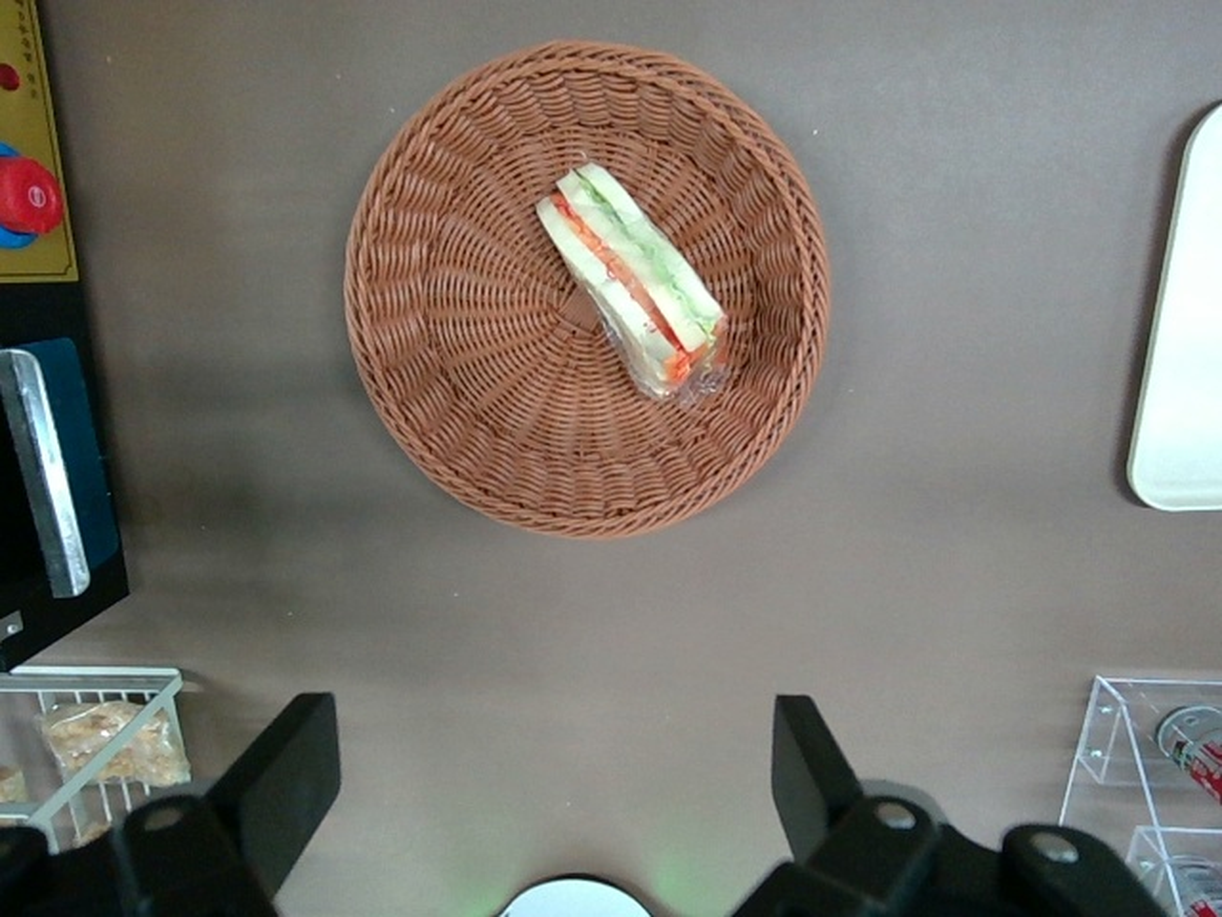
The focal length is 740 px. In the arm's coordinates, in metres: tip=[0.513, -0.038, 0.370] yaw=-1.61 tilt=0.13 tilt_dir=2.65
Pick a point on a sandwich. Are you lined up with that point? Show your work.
Sandwich: pixel (663, 319)
Spot straight below the gripper: (624, 400)
Error right in the image ~ 0.025 m
Error up in the image ~ 0.062 m
Image right, in the arm's axes = (cos(yaw), sin(yaw)) = (cos(-1.61), sin(-1.61)) = (-0.039, -0.999)
Image up, in the arm's axes = (-sin(yaw), cos(yaw)) = (0.999, -0.039)
Move = error right * image right + error up * image up = 0.025 * (-0.039, -0.999) + 0.062 * (0.999, -0.039) = (0.061, -0.027) m
Goal = tip + move = (0.513, -0.038) + (0.061, -0.027) = (0.574, -0.065) m
Distance to move = sqrt(0.061**2 + (-0.027)**2) = 0.067 m
Lined up (within 0.02 m)? 0.067 >= 0.02, so no
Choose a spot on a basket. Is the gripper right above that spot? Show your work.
Basket: pixel (493, 377)
Spot straight below the gripper: (624, 400)
Error right in the image ~ -0.089 m
Error up in the image ~ 0.016 m
Image right, in the arm's axes = (cos(yaw), sin(yaw)) = (cos(-1.61), sin(-1.61)) = (-0.039, -0.999)
Image up, in the arm's axes = (-sin(yaw), cos(yaw)) = (0.999, -0.039)
Move = error right * image right + error up * image up = -0.089 * (-0.039, -0.999) + 0.016 * (0.999, -0.039) = (0.019, 0.088) m
Goal = tip + move = (0.513, -0.038) + (0.019, 0.088) = (0.532, 0.050) m
Distance to move = sqrt(0.019**2 + 0.088**2) = 0.090 m
Lined up (within 0.02 m)? 0.090 >= 0.02, so no
